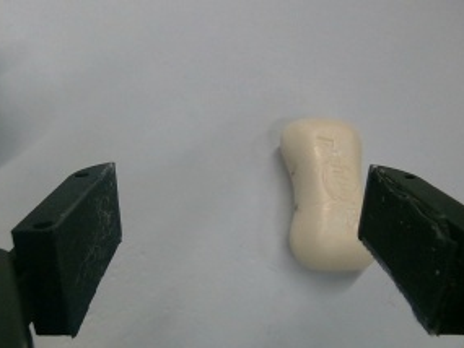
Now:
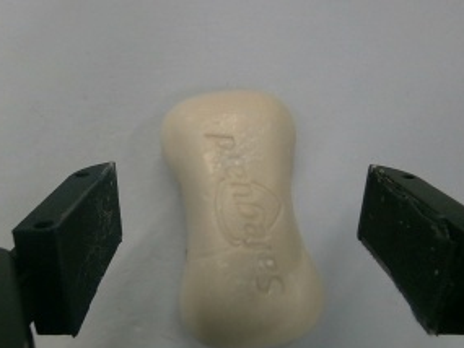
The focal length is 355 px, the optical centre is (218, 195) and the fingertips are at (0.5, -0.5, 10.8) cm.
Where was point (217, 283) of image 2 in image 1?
[323, 219]
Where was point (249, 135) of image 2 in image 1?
[341, 141]
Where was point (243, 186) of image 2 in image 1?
[338, 167]
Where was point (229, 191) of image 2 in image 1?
[331, 169]
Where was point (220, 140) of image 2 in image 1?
[325, 141]
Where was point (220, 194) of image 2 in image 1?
[325, 170]
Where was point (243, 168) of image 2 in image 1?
[338, 157]
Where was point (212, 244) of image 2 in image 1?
[320, 197]
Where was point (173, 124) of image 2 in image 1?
[295, 129]
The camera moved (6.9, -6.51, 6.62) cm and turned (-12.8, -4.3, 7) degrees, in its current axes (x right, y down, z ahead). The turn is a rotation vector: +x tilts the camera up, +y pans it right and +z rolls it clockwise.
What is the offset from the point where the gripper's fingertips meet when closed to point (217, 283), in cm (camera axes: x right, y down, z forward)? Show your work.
Same point in image 1: (323, 219)
Lens distortion: small
Corrected for the turn = (323, 219) rotated by (12.8, 4.3, -7) degrees = (352, 124)
Disparity in y = 124 - 283 = -159 px
Pixels from centre = 124 - 195 = -71 px
Depth = (focal length × move down - pixels from centre × move ahead) / disparity = (355 × (-6.51) - (-71) × 6.62) / (-159) = (-2311.05 - (-470.02)) / (-159) = -1841.03 / (-159) = 11.6 cm
Right of the camera = (x - centre x) × depth / focal length = (217 - 218) × 11.6 / 355 = 0.0 cm
Down from the camera = (y - centre y) × depth / focal length = (283 - 195) × 11.6 / 355 = 2.9 cm
Offset = (right, down, depth) - fingertips = (0.0, 2.9, 11.6) - (0.5, -0.5, 10.8) = (-0.5, 3.4, 0.8) cm
Between the fingers? no
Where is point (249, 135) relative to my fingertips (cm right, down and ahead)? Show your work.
Same point in image 1: (341, 141)
Lens distortion: small
Corrected for the turn = (341, 141) rotated by (12.8, 4.3, -7) degrees = (368, 34)
Disparity in x = 368 - 249 = 119 px
Pixels from centre = 368 - 218 = 150 px
Depth = (focal length × move right - pixels from centre × move ahead) / disparity = (355 × 6.9 - 150 × 6.62) / 119 = (2449.5 - 993) / 119 = 1456.5 / 119 = 12.2 cm
Right of the camera = (x - centre x) × depth / focal length = (249 - 218) × 12.2 / 355 = 1.1 cm
Down from the camera = (y - centre y) × depth / focal length = (135 - 195) × 12.2 / 355 = -2.1 cm
Offset = (right, down, depth) - fingertips = (1.1, -2.1, 12.2) - (0.5, -0.5, 10.8) = (0.6, -1.6, 1.4) cm
Between the fingers? no
